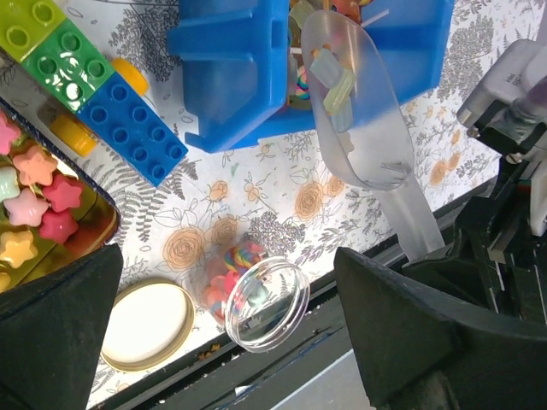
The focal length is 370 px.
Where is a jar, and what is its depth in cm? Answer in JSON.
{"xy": [249, 288], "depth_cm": 31.0}
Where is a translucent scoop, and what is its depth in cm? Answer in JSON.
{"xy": [367, 154], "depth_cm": 24.4}
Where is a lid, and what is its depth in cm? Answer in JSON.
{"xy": [154, 313], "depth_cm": 31.6}
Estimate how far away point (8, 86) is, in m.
0.207
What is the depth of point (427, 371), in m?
0.079
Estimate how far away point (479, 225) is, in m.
0.177
